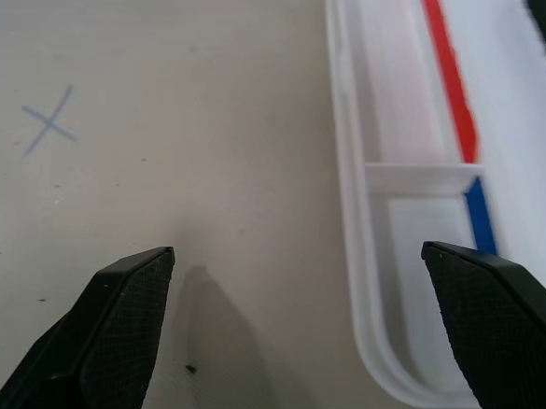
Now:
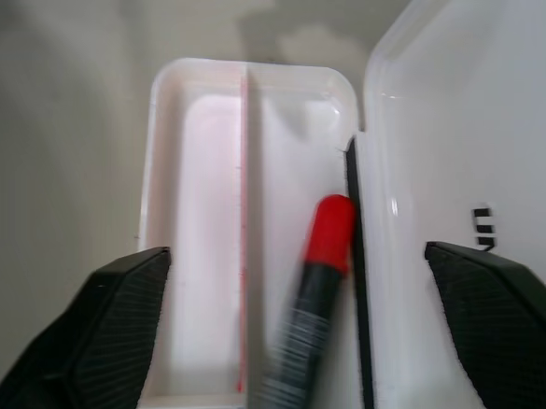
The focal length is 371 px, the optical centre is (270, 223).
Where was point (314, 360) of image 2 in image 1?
moved
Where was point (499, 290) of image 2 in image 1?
on the gripper
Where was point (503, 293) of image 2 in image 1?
on the gripper
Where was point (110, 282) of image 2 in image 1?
on the gripper
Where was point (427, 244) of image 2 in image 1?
on the gripper
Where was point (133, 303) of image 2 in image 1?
on the gripper
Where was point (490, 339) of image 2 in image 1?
on the gripper
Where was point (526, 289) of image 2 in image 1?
on the gripper
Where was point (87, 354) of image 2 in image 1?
on the gripper
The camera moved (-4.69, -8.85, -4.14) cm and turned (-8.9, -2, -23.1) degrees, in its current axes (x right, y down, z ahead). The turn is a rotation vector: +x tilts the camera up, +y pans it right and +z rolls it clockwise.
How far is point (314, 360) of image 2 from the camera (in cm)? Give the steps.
Same point in image 1: it moved, so can't triangulate
Depth: about 14.4 cm
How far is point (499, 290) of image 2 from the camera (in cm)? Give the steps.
Same point in image 1: it moves with the camera, so can't triangulate
Depth: about 7.1 cm
